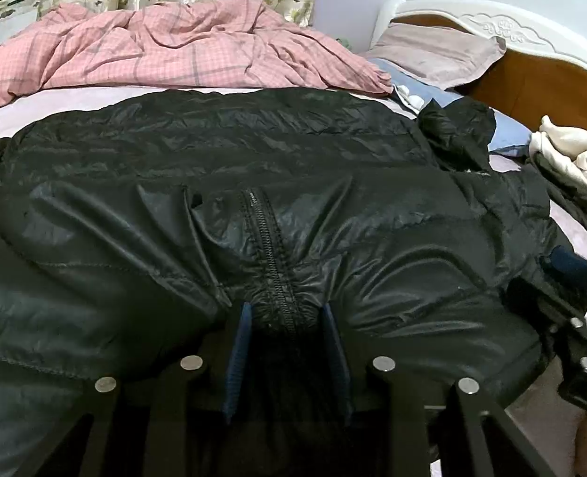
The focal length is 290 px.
The spot at pixel [487, 314] is how far from the camera? Reply in plain English. -> By my estimate, the spot at pixel [487, 314] is 4.8 in from the camera.
quick q: the spot at pixel [271, 428] under 1.5 in from the cam? -> Nope.
Quick one: depth of the spot at pixel [112, 318]? Reply in plain English. -> Seen from the camera, the spot at pixel [112, 318] lies at a depth of 3.4 in.
